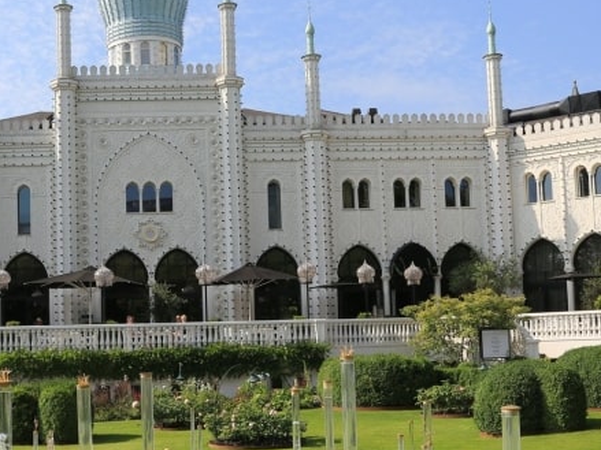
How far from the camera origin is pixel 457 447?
2066 centimetres

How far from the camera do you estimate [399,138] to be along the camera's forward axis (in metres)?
49.8

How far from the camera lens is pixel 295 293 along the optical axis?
4808 centimetres

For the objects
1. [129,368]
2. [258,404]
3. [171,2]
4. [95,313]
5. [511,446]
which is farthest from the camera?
[171,2]

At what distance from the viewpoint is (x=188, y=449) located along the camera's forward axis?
21.4m

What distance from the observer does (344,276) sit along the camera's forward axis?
48830 millimetres

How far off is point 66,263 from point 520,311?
19.9 metres

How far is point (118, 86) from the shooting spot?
4682 cm

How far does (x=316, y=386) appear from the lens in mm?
31322

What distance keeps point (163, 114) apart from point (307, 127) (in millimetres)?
6811

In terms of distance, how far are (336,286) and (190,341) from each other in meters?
14.2

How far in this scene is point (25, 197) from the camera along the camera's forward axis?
152ft

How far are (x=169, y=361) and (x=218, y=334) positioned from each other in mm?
2796

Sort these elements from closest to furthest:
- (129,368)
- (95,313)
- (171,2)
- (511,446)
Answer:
(511,446), (129,368), (95,313), (171,2)

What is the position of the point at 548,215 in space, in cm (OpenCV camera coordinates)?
(1147, -39, 4909)

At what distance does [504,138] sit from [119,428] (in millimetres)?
29919

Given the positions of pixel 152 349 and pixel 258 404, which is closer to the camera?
pixel 258 404

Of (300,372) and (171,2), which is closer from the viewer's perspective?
(300,372)

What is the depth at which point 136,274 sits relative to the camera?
46.4m

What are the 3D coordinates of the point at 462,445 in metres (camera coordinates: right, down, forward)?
(3.30, 4.55, 21.09)

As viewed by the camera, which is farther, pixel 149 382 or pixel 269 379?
pixel 269 379

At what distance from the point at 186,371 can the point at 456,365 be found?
8.55m

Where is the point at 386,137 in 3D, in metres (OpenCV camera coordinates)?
(4.06, -4.18, 49.70)
